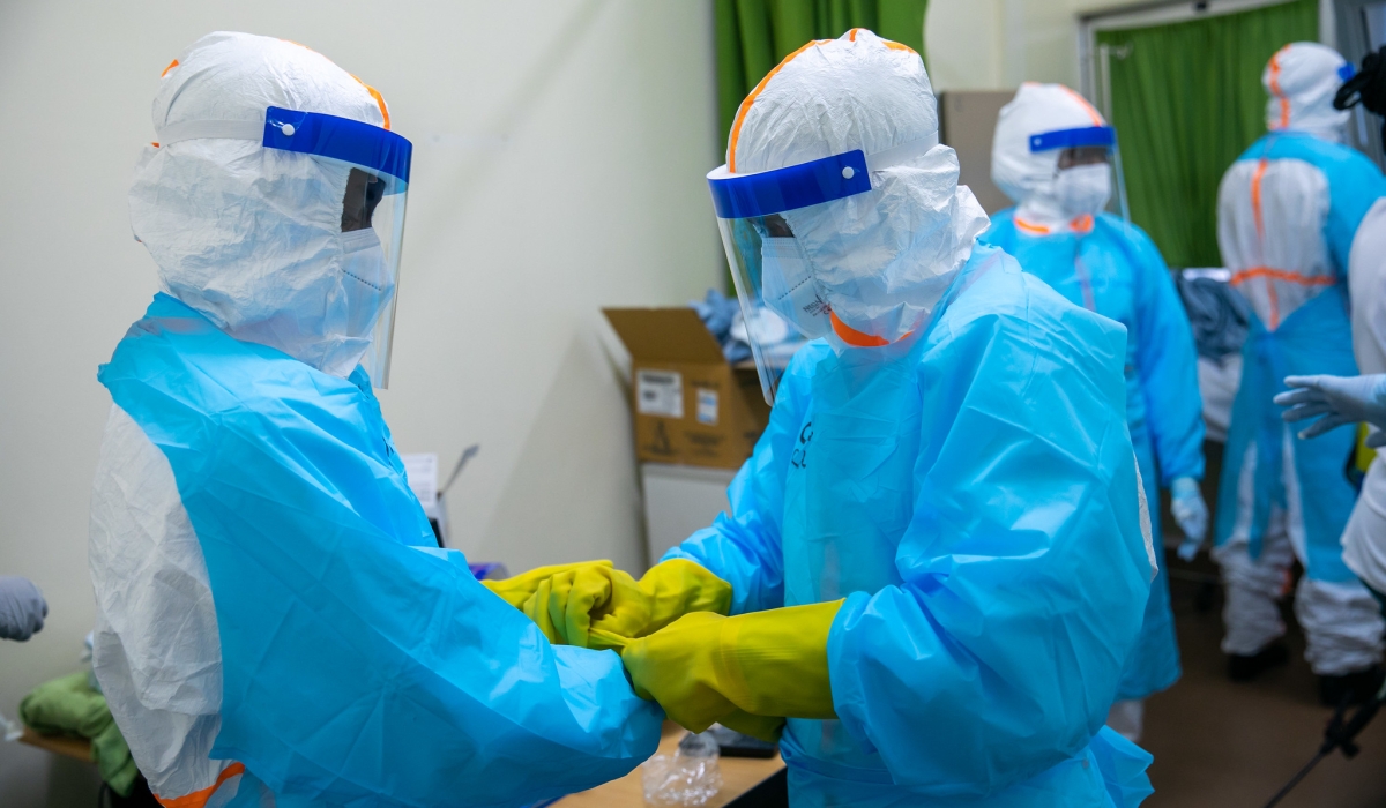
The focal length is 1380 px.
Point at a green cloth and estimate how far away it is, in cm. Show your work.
Location: (82, 723)
Edge pixels: (39, 685), (138, 778)
Apparent size = √((138 - 39)² + (778 - 685)²) = 136 px
Physical size ≈ 17.9 cm
Depth = focal length · physical size / apparent size = 1380 · 17.9 / 136 = 181.6 cm
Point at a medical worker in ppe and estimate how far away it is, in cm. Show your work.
Location: (1125, 294)
Edge pixels: (1048, 89), (1176, 676)
Apparent size = √((1176 - 1048)² + (676 - 89)²) = 601 px
Physical size ≈ 108.8 cm
Depth = focal length · physical size / apparent size = 1380 · 108.8 / 601 = 249.8 cm
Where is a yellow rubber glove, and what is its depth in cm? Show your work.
Location: (610, 600)
Edge pixels: (483, 584), (729, 595)
Apparent size = √((729 - 483)² + (595 - 584)²) = 246 px
Physical size ≈ 26.2 cm
Depth = focal length · physical size / apparent size = 1380 · 26.2 / 246 = 147.0 cm
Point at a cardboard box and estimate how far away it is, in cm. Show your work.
Location: (687, 391)
Edge pixels: (632, 309), (737, 468)
Apparent size = √((737 - 632)² + (468 - 309)²) = 191 px
Physical size ≈ 37.3 cm
Depth = focal length · physical size / apparent size = 1380 · 37.3 / 191 = 269.5 cm
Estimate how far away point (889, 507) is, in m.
1.280
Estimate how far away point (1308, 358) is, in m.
2.717
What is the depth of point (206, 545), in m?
1.197
